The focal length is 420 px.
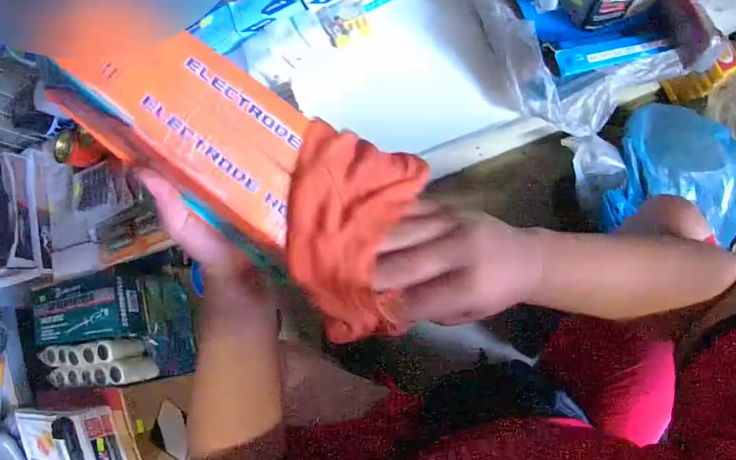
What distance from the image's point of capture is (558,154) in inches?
34.12

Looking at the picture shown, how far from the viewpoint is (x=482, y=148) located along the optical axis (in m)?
0.815

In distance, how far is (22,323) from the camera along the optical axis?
2.148 feet

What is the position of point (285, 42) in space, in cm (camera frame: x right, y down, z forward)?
(-10.6, -24.9, 51.3)

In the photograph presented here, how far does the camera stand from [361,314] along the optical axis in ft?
0.864

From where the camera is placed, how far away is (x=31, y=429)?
0.514 meters

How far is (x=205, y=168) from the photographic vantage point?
0.767 ft

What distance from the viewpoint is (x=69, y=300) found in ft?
2.087

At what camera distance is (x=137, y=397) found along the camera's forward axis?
59.9 cm

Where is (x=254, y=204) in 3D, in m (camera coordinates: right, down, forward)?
(-0.069, -0.015, 0.250)

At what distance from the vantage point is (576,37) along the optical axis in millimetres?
428

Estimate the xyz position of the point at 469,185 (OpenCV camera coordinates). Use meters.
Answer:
(0.225, -0.094, 0.910)
